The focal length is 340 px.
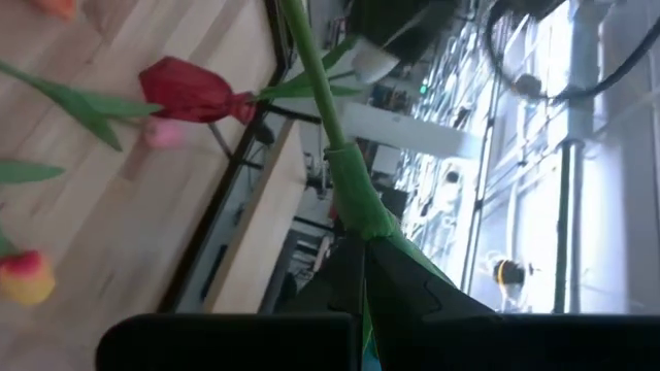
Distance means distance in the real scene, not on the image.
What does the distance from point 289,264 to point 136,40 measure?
303.6 centimetres

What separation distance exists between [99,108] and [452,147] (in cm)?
378.5

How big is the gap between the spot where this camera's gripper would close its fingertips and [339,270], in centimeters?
3.4

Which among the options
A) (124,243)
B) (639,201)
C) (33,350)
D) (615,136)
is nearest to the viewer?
(33,350)

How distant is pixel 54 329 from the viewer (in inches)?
12.87

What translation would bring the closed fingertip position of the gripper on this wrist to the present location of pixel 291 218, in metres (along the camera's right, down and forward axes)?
(-0.076, 0.034, 0.442)

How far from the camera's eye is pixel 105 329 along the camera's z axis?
1.318 feet

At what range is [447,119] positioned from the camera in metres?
3.82

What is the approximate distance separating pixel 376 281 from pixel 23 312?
360mm

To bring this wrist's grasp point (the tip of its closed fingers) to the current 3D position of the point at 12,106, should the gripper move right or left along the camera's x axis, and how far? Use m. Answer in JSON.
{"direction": "left", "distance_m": 0.237}

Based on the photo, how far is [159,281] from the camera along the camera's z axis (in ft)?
1.61

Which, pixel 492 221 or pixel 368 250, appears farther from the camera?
pixel 492 221

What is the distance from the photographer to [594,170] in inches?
103.62

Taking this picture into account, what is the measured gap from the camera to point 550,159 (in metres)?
2.98

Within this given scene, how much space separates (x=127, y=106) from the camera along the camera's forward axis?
1.035 ft

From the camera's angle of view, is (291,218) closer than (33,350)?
No

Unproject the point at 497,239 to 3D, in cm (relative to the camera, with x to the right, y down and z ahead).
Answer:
(163.6, 51.7, 326.3)

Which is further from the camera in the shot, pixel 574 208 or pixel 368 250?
pixel 574 208

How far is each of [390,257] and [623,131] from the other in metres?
3.37

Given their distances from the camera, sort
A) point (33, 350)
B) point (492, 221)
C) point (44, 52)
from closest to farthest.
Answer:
1. point (44, 52)
2. point (33, 350)
3. point (492, 221)

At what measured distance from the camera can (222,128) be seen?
543 mm

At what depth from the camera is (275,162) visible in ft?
1.27

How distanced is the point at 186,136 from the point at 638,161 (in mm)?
3122

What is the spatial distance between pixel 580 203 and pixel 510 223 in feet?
2.12

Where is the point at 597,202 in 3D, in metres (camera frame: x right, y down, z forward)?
(2.046, 0.119, 2.535)

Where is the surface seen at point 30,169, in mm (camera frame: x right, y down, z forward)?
(-225, -13, 247)

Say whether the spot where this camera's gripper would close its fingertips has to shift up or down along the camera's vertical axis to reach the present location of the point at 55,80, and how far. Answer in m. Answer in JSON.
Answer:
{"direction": "up", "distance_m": 0.102}
